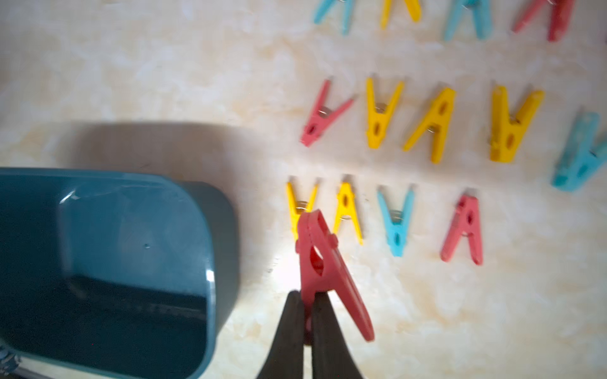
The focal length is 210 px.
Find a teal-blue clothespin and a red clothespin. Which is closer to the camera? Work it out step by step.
Teal-blue clothespin: pixel (481, 17), depth ≈ 17.1 cm
Red clothespin: pixel (325, 274), depth ≈ 8.0 cm
Comparison: 8.0 < 17.1
Closer to the camera: red clothespin
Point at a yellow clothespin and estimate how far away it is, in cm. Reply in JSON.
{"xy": [509, 127], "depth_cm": 16.7}
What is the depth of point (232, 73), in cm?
21.0
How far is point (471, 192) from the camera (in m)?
0.186
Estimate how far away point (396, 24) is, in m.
0.183
